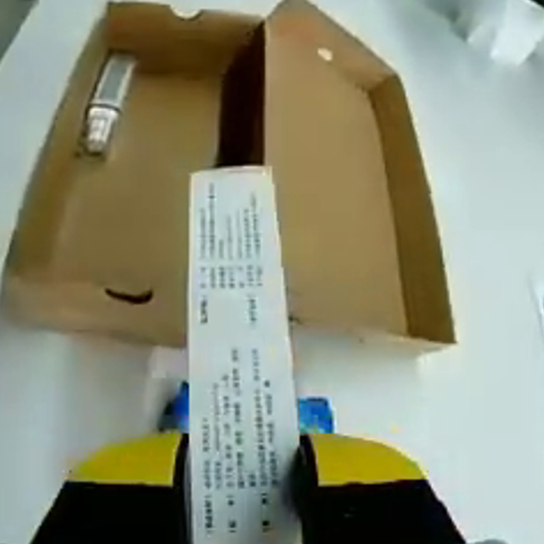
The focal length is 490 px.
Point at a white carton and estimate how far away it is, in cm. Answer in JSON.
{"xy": [240, 379], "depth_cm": 11.9}
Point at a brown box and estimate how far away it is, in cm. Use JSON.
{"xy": [282, 93], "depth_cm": 39.2}
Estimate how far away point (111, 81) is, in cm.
43.9
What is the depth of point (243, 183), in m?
0.156
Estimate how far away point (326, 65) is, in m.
0.471
